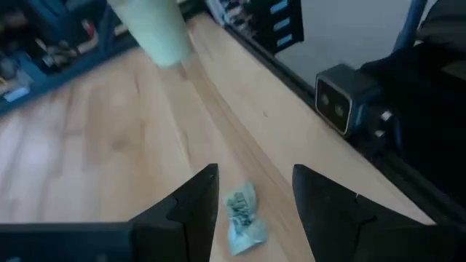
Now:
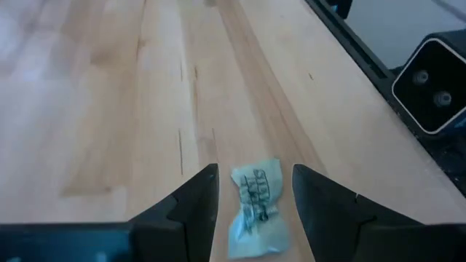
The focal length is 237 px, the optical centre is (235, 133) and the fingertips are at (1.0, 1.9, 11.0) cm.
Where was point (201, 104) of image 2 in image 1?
[193, 157]
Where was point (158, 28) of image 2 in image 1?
[152, 109]
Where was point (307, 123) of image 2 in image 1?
[268, 149]
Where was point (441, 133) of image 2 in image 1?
[349, 132]
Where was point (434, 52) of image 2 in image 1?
[323, 83]
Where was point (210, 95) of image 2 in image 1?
[199, 149]
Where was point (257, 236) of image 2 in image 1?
[245, 235]
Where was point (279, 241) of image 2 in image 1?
[261, 235]
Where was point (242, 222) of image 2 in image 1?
[234, 229]
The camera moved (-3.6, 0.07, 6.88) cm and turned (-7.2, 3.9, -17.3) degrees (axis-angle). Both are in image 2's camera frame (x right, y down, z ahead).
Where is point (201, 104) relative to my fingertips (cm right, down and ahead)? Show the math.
In image 1: (193, 157)
Lens distortion: small
Corrected for the turn = (193, 157) rotated by (7.2, -3.9, 17.3) degrees = (176, 112)
Shift in x = 176 − 201 = -25 px
Pixels from centre = 176 − 235 = -59 px
Depth = (focal length × move right − pixels from centre × move ahead) / shift = (237 × (-3.6) − (-59) × 6.88) / (-25) = (-853.2 − (-405.92)) / (-25) = -447.28 / (-25) = 17.9 cm
Right of the camera = (x − centre x) × depth / focal length = (201 − 235) × 17.9 / 237 = -2.6 cm
Down from the camera = (y − centre y) × depth / focal length = (104 − 133) × 17.9 / 237 = -2.2 cm
From the fingertips = (right, down, depth) − fingertips = (-2.6, -2.2, 17.9) − (1.0, 1.9, 11.0) = (-3.6, -4.1, 6.9) cm
If I closed now, would that point be between the fingertips? no
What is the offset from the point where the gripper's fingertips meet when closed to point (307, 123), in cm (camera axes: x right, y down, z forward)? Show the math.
In image 1: (268, 149)
Lens distortion: small
Corrected for the turn = (268, 149) rotated by (7.2, -3.9, 17.3) degrees = (250, 126)
Shift in x = 250 − 307 = -57 px
Pixels from centre = 250 − 235 = 15 px
Depth = (focal length × move right − pixels from centre × move ahead) / shift = (237 × (-3.6) − 15 × 6.88) / (-57) = (-853.2 − 103.2) / (-57) = -956.4 / (-57) = 16.8 cm
Right of the camera = (x − centre x) × depth / focal length = (307 − 235) × 16.8 / 237 = 5.1 cm
Down from the camera = (y − centre y) × depth / focal length = (123 − 133) × 16.8 / 237 = -0.7 cm
From the fingertips = (right, down, depth) − fingertips = (5.1, -0.7, 16.8) − (1.0, 1.9, 11.0) = (4.1, -2.6, 5.8) cm
If I closed now, would that point be between the fingertips? no
